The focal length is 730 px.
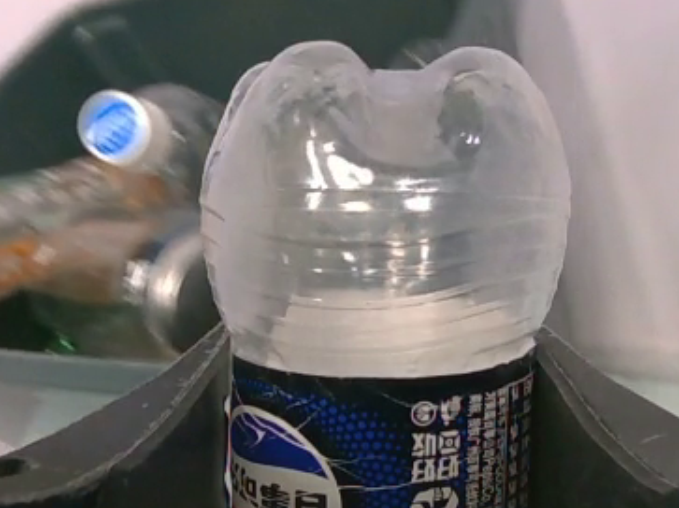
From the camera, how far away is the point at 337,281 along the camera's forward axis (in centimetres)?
10.6

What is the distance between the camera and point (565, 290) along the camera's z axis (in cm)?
51.5

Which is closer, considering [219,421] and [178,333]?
[219,421]

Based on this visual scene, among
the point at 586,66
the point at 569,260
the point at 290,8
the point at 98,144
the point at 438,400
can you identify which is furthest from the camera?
the point at 569,260

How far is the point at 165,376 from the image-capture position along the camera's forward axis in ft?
0.37

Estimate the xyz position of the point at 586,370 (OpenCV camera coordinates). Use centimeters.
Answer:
(3.8, 1.8, 11.0)

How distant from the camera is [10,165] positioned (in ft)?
1.50

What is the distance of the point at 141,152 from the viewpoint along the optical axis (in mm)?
318

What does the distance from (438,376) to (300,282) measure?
2.4cm

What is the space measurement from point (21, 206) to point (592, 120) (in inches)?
11.96

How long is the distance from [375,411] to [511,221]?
0.04m

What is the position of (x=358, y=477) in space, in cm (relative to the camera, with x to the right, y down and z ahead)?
(0.3, 3.1, 10.3)

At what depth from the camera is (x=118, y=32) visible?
47.5 centimetres

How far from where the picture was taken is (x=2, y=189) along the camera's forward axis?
366mm

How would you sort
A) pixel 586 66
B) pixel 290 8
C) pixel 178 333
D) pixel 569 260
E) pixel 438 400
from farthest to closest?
pixel 569 260
pixel 290 8
pixel 586 66
pixel 178 333
pixel 438 400

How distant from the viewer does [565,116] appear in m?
0.41

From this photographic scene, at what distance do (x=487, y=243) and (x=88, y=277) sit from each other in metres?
0.26

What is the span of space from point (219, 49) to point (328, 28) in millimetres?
79

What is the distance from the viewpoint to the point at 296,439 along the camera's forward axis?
0.10 metres

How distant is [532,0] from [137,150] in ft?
0.69

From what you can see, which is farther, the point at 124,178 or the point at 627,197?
the point at 627,197

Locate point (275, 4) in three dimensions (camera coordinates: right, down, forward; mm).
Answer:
(-35, -140, 414)

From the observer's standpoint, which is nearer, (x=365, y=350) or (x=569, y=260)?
(x=365, y=350)
